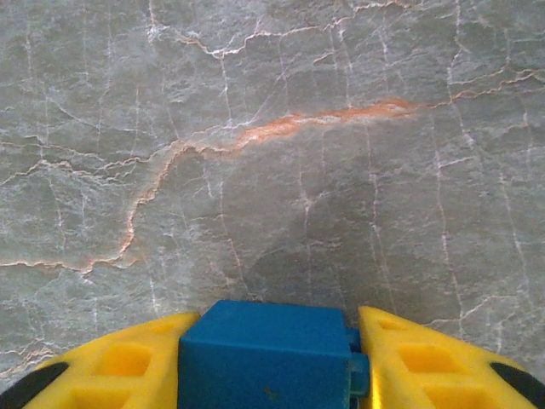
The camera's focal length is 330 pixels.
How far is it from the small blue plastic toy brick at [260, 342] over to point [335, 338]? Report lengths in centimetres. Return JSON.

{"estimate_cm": 1.8}

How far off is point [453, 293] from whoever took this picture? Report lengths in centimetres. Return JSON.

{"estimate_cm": 9.4}

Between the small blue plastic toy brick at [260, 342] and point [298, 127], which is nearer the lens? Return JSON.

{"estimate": "small blue plastic toy brick at [260, 342]"}

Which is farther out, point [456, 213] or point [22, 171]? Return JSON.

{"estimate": "point [22, 171]"}

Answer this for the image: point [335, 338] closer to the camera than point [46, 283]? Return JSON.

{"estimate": true}

